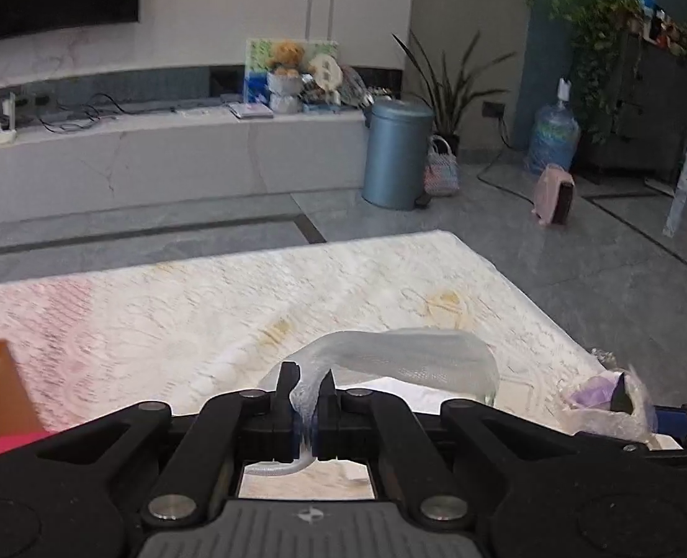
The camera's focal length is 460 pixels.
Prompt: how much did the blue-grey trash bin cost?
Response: Can't tell from the photo.

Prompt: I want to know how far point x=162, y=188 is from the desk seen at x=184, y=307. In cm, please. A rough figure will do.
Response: 126

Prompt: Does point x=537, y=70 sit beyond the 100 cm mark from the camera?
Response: yes

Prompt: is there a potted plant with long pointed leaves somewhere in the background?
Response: Yes, there's one with long pointed leaves near the wall.

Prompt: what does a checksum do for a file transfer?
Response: It lets the receiver check whether the data got corrupted or changed along the way.

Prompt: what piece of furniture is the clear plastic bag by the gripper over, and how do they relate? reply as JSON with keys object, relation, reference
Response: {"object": "clear plastic bag", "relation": "above", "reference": "table with patterned cover"}

